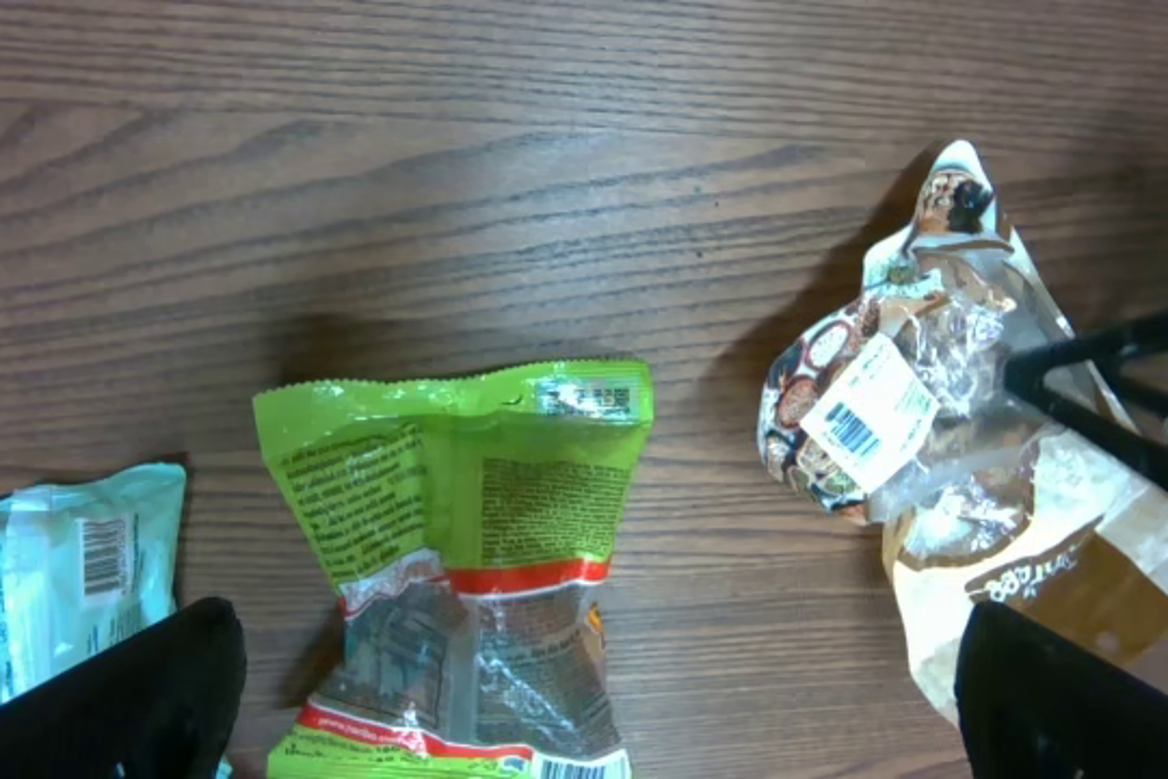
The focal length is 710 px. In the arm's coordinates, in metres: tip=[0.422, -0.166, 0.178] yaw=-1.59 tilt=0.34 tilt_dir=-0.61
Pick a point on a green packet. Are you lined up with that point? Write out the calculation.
Green packet: pixel (455, 477)
Going straight down, the gripper lands at: (499, 401)
Error right in the image ≈ -0.018 m
Error up in the image ≈ -0.023 m
Image right, in the arm's axes = (cos(yaw), sin(yaw)) = (cos(-1.59), sin(-1.59)) = (-0.019, -1.000)
Image up, in the arm's axes = (-sin(yaw), cos(yaw)) = (1.000, -0.019)
Move = error right × image right + error up × image up = -0.018 × (-0.019, -1.000) + (-0.023) × (1.000, -0.019) = (-0.023, 0.018) m
Goal = tip + move = (0.422, -0.166) + (-0.023, 0.018) = (0.399, -0.148) m
Distance to move = √((-0.023)² + 0.018²) = 0.029 m
Lined up (within 0.02 m)? 0.029 ≥ 0.02, so no
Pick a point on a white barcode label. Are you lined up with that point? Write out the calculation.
White barcode label: pixel (870, 420)
Going straight down, the gripper lands at: (499, 401)
Error right in the image ≈ 0.128 m
Error up in the image ≈ -0.005 m
Image right, in the arm's axes = (cos(yaw), sin(yaw)) = (cos(-1.59), sin(-1.59)) = (-0.019, -1.000)
Image up, in the arm's axes = (-sin(yaw), cos(yaw)) = (1.000, -0.019)
Move = error right × image right + error up × image up = 0.128 × (-0.019, -1.000) + (-0.005) × (1.000, -0.019) = (-0.007, -0.128) m
Goal = tip + move = (0.422, -0.166) + (-0.007, -0.128) = (0.415, -0.294) m
Distance to move = √((-0.007)² + (-0.128)²) = 0.128 m
Lined up (within 0.02 m)? 0.128 ≥ 0.02, so no
